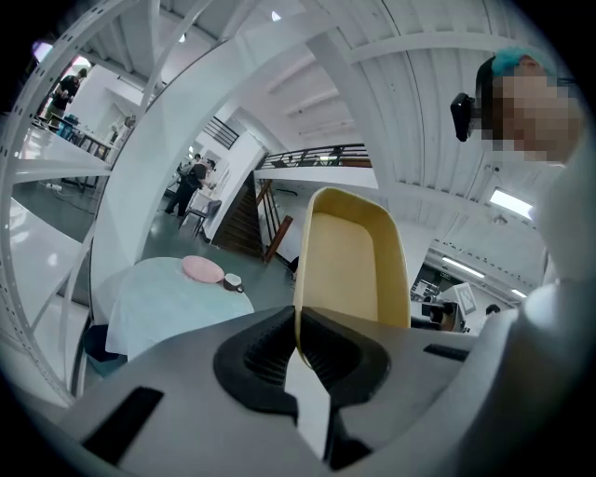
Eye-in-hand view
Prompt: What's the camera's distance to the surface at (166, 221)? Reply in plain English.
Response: The depth of the surface at (166, 221) is 210 cm.

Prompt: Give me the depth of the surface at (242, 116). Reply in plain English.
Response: Looking through the camera, the surface at (242, 116) is about 490 cm away.

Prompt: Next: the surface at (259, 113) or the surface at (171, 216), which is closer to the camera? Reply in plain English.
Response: From the camera's viewpoint, the closer of the surface at (259, 113) and the surface at (171, 216) is the surface at (171, 216).

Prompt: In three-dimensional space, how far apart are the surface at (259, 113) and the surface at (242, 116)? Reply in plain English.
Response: Between the surface at (259, 113) and the surface at (242, 116), the distance is 77 cm.

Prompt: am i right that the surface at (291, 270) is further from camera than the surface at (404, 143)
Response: yes

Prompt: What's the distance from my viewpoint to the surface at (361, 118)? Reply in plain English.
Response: The camera is separated from the surface at (361, 118) by 125 cm.

